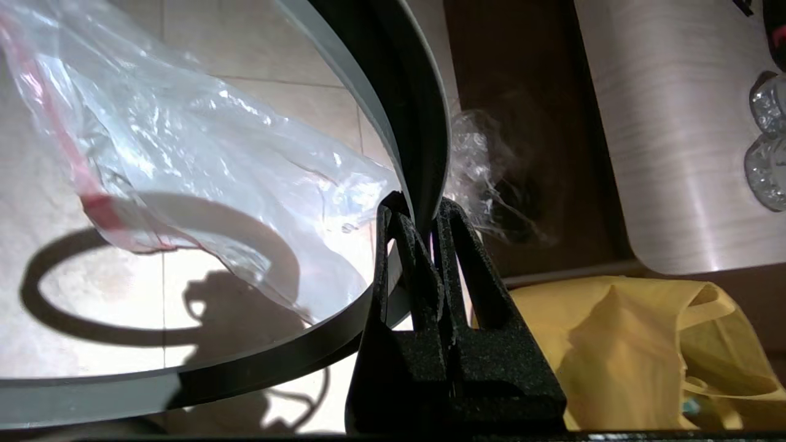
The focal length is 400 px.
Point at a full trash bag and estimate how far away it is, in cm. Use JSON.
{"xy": [215, 172], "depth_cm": 39.5}
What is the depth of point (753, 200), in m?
0.386
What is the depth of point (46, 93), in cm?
31.6
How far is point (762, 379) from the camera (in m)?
0.407
